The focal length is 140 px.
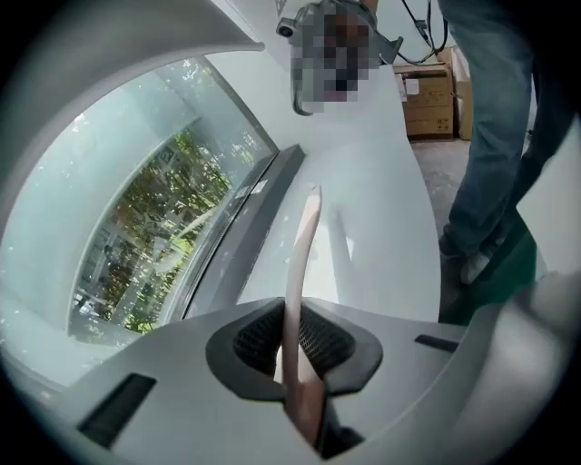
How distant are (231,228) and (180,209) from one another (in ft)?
0.677

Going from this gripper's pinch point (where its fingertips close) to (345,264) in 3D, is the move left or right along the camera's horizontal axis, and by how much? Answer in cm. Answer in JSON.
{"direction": "right", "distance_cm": 6.6}

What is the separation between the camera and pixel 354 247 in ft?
0.596

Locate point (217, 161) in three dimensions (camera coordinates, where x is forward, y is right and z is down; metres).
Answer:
(0.396, -0.246, -0.236)

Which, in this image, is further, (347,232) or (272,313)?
(347,232)

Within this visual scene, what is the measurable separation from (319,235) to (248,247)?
138 millimetres

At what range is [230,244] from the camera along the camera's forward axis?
0.264 m

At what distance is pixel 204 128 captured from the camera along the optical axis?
34.0 centimetres

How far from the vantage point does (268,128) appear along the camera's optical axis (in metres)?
0.381

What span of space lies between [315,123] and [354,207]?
0.956 ft

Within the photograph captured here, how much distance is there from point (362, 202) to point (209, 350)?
0.249 m

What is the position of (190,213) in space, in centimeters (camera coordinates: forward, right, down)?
(36.5, -31.0, -5.5)

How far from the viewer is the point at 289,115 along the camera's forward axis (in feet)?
1.076

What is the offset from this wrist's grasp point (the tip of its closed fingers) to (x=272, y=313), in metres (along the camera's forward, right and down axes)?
(-0.022, -0.021, 0.004)

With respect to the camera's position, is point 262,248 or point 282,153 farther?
point 282,153

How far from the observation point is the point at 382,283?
0.138 metres

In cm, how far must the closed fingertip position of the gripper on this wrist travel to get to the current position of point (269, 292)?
12.5

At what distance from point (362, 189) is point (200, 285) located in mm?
371

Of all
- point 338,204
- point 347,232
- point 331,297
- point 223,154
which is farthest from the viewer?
point 223,154

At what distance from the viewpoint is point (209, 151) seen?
1.217ft

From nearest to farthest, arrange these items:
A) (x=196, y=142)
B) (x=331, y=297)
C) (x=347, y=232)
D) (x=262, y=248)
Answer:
(x=331, y=297), (x=347, y=232), (x=262, y=248), (x=196, y=142)

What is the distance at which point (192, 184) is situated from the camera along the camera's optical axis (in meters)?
0.357

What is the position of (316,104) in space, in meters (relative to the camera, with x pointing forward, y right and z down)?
(0.122, 0.029, -0.146)

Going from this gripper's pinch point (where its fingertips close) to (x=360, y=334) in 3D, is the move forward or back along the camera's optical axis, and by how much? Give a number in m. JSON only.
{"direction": "back", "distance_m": 0.057}

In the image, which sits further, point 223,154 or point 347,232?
point 223,154

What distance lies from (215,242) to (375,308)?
327 mm

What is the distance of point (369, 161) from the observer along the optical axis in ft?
0.822
